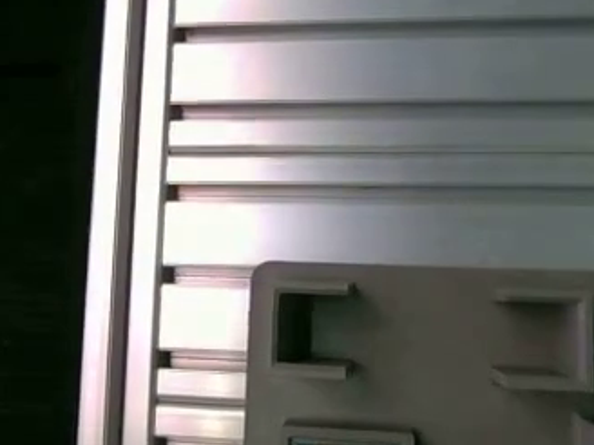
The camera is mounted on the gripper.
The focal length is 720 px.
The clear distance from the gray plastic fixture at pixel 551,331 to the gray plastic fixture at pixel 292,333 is 2.2 inches.
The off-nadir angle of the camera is 10 degrees.
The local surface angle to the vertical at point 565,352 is 5 degrees.
